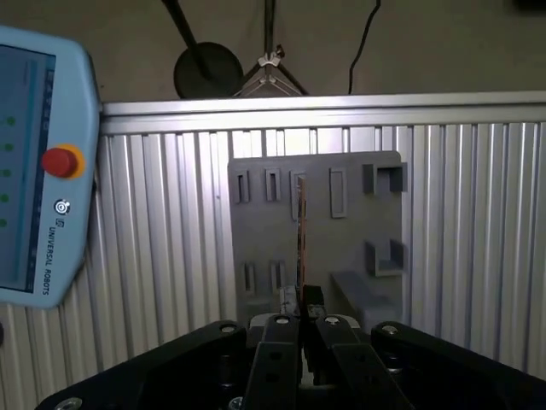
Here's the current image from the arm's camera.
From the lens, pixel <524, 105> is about 40.8 cm away.
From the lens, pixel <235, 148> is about 40.0 cm away.
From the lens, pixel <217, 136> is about 39.9 cm away.
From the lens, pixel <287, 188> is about 39.8 cm away.
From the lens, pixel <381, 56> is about 115.7 cm away.
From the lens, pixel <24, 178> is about 36.0 cm away.
